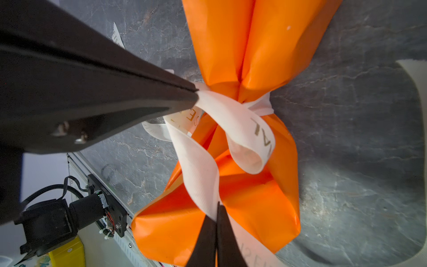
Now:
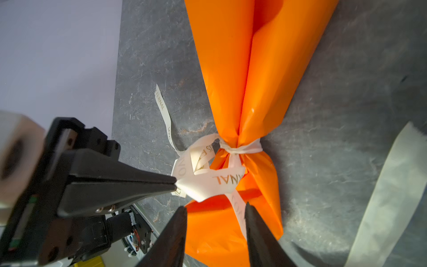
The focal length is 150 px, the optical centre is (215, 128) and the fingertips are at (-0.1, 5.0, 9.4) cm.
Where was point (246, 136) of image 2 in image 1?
[256, 81]
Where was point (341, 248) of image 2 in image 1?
[382, 249]
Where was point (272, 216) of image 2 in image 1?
[282, 206]
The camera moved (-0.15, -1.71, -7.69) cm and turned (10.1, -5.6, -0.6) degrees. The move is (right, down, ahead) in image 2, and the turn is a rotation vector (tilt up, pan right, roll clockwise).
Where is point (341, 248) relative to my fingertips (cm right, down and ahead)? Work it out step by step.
In image 1: (382, 249)
Lens distortion: small
Without the rotation = (382, 249) rotated by (-10.1, 5.6, 0.6) degrees = (459, 328)
Disparity in x = 459 - 341 = 118 px
Pixels from centre = 459 - 215 = 244 px
Depth = (focal length · move right - pixels from centre · move ahead) / disparity = (150 · (-0.15) - 244 · (-7.69)) / 118 = (-22.5 - (-1876.36)) / 118 = 1853.86 / 118 = 15.7 cm
Right of the camera ≈ 13.1 cm
Down from the camera ≈ 11.8 cm
Offset = (right, down, depth) - fingertips = (13.1, 11.8, 15.7) - (-0.1, 5.0, 9.4) = (13.2, 6.8, 6.3) cm
If I closed now, would that point be between the fingertips? no
